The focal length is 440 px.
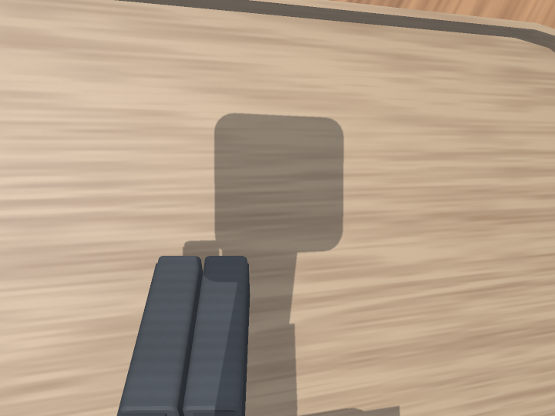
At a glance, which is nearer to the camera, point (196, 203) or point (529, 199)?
point (196, 203)

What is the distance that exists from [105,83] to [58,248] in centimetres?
4.9

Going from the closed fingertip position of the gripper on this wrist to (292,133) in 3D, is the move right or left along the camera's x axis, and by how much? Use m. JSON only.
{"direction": "right", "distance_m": 0.023}

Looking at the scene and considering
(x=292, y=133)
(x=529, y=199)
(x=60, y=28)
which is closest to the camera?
(x=60, y=28)

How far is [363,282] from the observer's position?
155 millimetres

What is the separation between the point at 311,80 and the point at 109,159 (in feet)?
0.22

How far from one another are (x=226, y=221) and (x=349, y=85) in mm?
62

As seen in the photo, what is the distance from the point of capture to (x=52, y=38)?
0.400 feet

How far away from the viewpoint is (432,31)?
159 millimetres

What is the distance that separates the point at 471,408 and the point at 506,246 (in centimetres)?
6.5

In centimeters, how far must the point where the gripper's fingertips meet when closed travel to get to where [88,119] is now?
5.7

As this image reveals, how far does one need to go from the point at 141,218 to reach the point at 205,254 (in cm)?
2.2

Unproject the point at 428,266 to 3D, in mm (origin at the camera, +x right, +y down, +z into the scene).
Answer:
(56, 22, 164)

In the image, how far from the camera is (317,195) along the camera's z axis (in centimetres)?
14.8

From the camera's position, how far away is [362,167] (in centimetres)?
15.3

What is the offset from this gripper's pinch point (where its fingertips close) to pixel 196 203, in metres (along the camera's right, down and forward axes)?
(-0.007, -0.018, 0.026)

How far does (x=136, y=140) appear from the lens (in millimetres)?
130

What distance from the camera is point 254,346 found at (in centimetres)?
14.4

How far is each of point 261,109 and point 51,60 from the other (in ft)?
0.20

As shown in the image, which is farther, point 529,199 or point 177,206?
point 529,199

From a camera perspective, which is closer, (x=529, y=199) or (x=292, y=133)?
(x=292, y=133)

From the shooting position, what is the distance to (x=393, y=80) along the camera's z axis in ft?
0.51

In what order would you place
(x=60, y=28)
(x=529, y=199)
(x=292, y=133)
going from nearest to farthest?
1. (x=60, y=28)
2. (x=292, y=133)
3. (x=529, y=199)

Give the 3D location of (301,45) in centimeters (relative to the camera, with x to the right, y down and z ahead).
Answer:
(0.8, -5.3, 14.4)

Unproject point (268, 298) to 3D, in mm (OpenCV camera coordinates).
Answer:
(-3, 30, 145)

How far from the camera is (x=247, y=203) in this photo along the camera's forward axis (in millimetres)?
141
